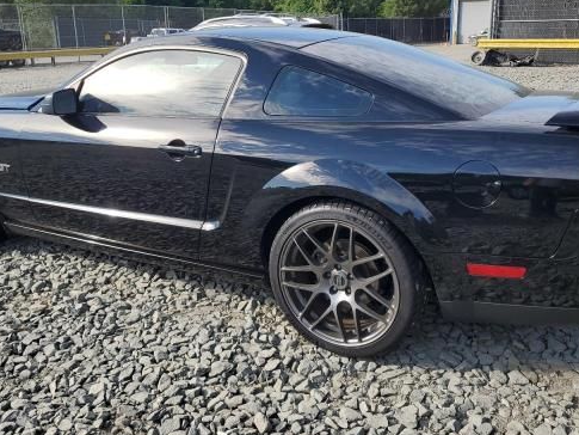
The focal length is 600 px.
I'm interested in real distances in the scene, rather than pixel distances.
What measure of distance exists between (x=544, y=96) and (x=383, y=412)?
189 cm

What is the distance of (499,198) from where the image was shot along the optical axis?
2.42m

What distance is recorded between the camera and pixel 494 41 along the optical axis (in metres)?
17.6

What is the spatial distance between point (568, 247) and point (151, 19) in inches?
1167

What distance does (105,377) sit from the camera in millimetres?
2778

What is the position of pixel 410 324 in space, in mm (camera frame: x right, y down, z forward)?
(541, 479, 2705)

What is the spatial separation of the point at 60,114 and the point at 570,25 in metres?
17.2

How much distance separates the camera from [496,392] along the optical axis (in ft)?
8.59

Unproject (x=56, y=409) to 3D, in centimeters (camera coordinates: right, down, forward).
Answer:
(-100, 82, 256)

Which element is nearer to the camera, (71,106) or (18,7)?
(71,106)

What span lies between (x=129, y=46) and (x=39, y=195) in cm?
110

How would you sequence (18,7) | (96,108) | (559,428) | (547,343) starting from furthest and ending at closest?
(18,7)
(96,108)
(547,343)
(559,428)

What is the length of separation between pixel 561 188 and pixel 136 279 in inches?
99.5

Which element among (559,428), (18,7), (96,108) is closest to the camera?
(559,428)

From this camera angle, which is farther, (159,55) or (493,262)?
(159,55)

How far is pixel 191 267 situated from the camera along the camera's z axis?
131 inches

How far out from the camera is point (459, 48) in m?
33.7

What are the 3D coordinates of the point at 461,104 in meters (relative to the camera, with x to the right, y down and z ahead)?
(0.80, -0.53, 2.77)

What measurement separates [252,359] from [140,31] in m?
28.7

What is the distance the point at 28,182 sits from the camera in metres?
3.76

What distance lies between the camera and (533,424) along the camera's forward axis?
7.91 feet

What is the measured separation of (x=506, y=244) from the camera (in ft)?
8.05

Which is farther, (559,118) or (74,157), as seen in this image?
(74,157)
